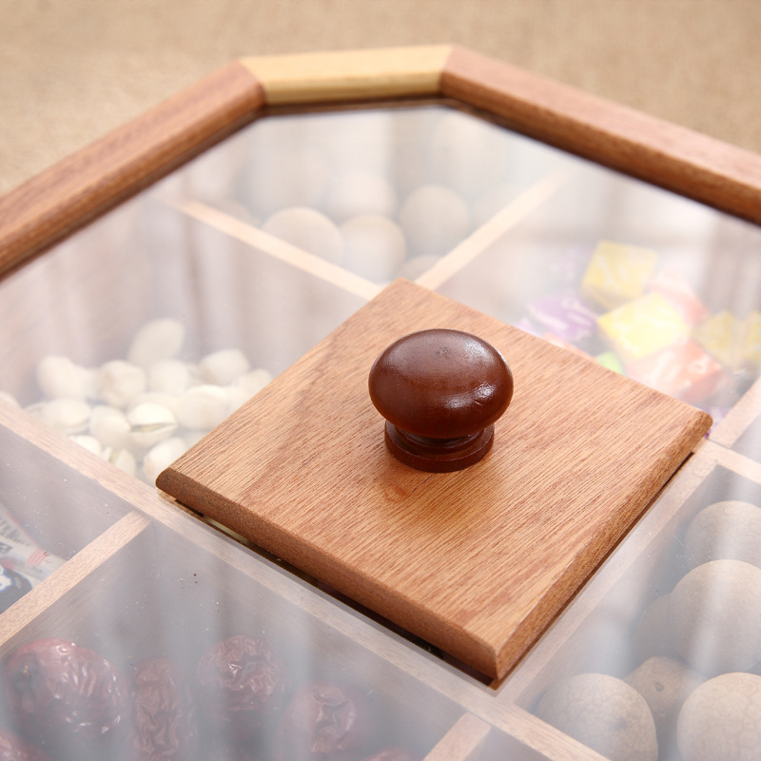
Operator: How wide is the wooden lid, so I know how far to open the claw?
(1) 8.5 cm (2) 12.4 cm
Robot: 1
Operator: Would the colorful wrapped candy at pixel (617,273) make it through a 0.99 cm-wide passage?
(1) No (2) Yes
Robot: 1
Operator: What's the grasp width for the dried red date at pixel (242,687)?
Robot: 2.1 cm.
